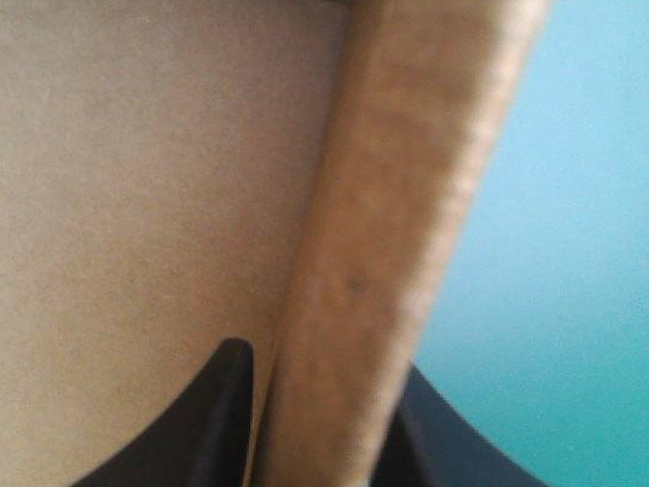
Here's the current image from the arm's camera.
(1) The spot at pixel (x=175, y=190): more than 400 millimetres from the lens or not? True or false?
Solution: false
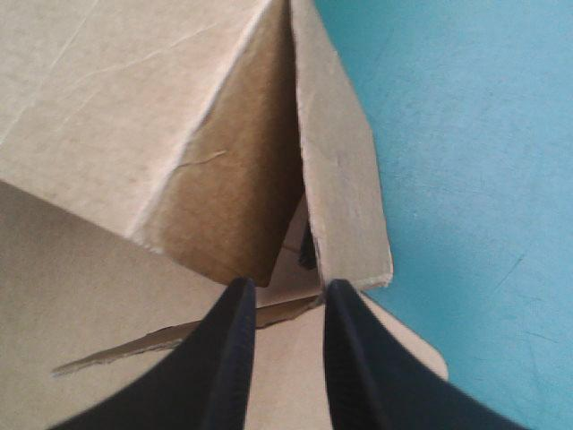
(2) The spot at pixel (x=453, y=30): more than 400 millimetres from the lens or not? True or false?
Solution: false
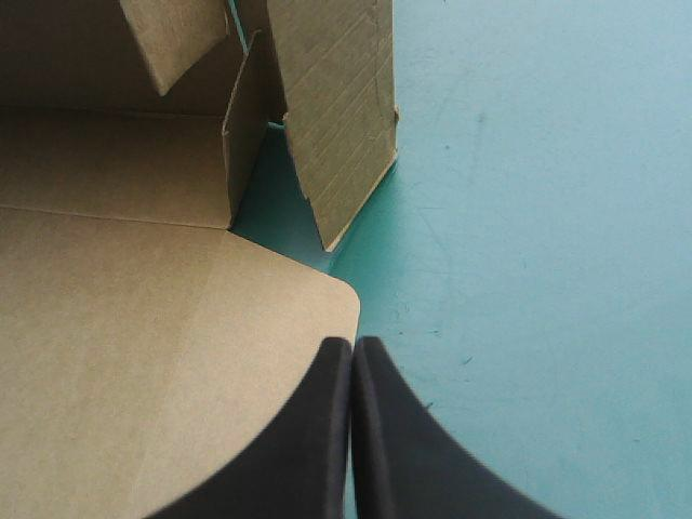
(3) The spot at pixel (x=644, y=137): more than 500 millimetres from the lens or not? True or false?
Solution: false
